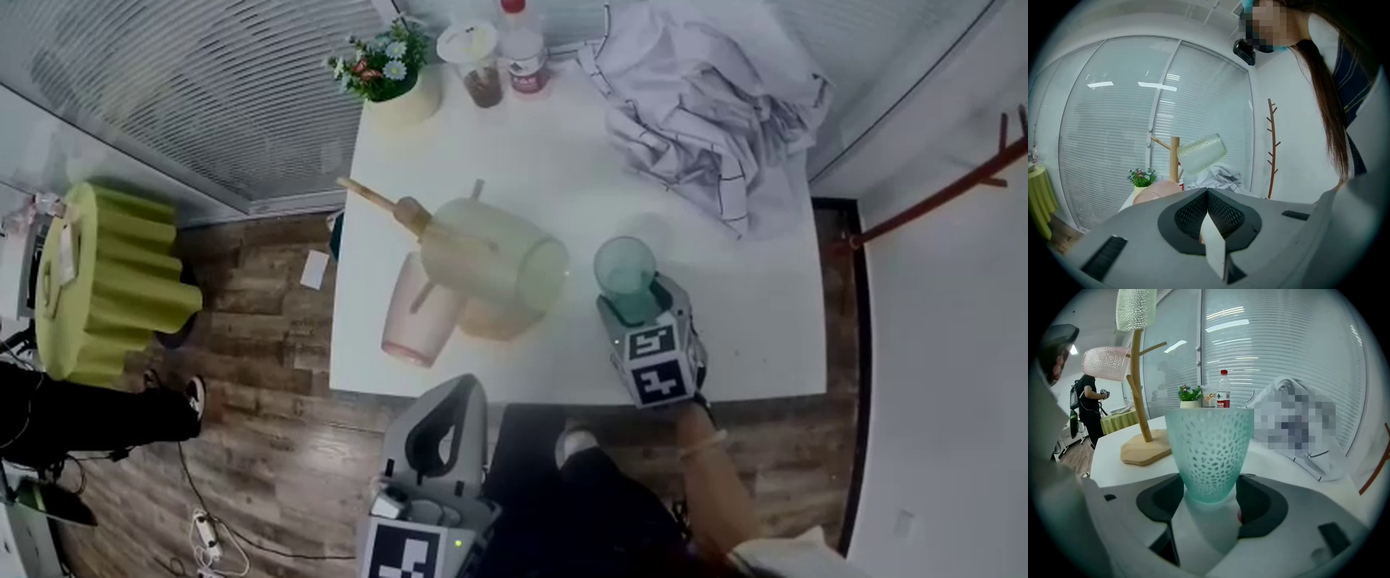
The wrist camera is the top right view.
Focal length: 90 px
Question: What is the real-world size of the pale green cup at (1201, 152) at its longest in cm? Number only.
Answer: 9.7

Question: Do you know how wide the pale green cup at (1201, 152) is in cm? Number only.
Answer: 6.5

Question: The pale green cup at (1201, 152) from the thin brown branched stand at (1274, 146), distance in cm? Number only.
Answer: 98.5

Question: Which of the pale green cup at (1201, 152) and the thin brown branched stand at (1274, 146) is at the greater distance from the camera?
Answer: thin brown branched stand

